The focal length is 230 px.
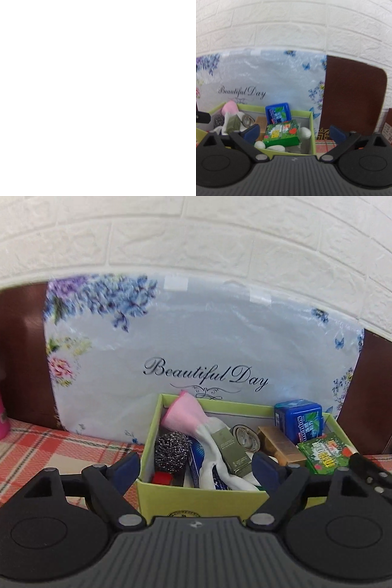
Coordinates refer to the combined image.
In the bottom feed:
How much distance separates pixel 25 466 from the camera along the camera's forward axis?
0.810 feet

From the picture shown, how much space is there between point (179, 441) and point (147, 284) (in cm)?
19.1

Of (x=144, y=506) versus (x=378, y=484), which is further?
(x=144, y=506)

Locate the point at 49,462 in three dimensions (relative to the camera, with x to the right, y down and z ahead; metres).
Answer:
(-0.215, 0.102, 0.266)

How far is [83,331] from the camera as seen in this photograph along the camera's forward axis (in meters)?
0.266

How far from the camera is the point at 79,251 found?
9.43 inches

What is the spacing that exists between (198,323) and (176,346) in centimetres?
4.0

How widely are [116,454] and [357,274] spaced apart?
469mm

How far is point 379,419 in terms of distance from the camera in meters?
0.336

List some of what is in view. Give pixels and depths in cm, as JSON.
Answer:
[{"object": "light-green cardboard box", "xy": [198, 501], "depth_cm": 18.4}, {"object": "steel scourer", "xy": [172, 451], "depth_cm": 24.3}]

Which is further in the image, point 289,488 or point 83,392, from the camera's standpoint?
point 83,392

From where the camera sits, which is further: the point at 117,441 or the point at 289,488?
the point at 117,441

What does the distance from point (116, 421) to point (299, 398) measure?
28.4 centimetres

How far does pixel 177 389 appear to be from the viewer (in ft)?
1.016

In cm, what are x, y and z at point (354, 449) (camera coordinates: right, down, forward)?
(21.3, 7.5, 23.9)

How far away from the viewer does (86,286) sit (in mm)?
245

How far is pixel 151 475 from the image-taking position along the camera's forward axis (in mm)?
226

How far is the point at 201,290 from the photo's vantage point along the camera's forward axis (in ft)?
0.827
